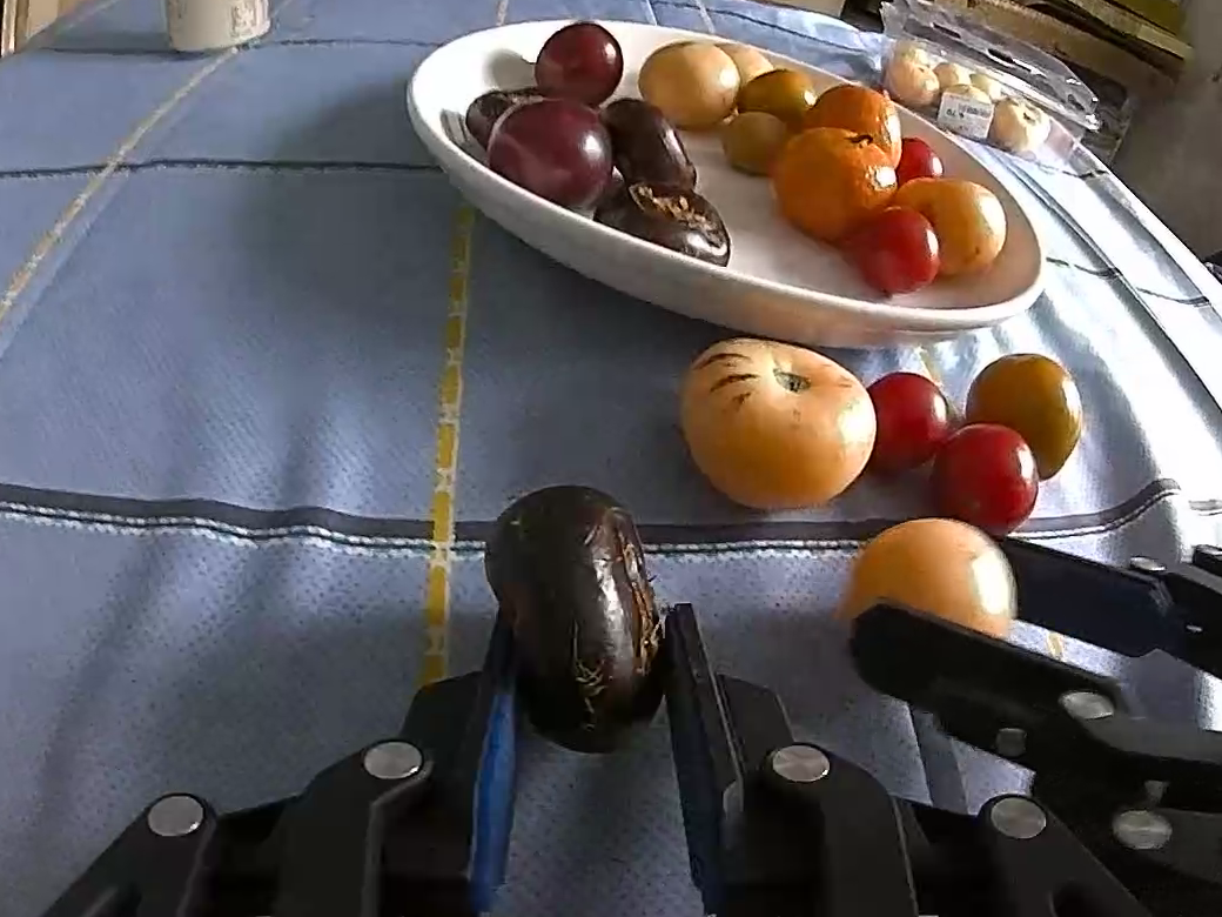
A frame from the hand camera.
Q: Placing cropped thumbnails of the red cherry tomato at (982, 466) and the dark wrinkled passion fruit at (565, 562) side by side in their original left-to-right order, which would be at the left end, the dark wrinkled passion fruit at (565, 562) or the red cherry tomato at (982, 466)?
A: The dark wrinkled passion fruit.
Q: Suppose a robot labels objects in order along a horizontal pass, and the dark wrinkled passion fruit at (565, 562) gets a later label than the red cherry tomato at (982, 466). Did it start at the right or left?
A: Right.
